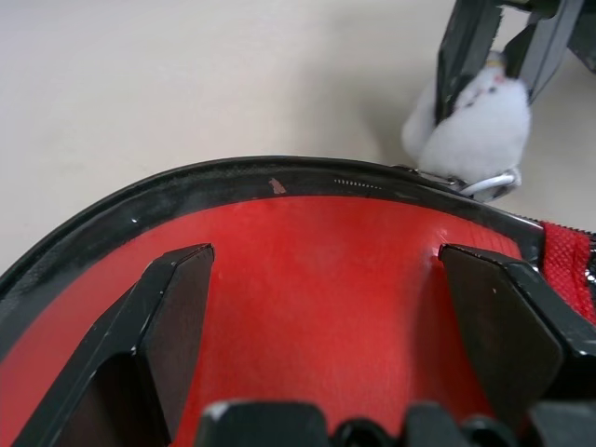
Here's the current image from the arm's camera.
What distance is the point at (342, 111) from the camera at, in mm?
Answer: 190
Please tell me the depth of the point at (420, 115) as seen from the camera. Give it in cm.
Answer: 14
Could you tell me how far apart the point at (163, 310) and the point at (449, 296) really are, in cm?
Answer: 7
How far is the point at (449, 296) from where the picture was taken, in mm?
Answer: 99
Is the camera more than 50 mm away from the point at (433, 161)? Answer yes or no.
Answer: yes
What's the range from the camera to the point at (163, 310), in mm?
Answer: 65
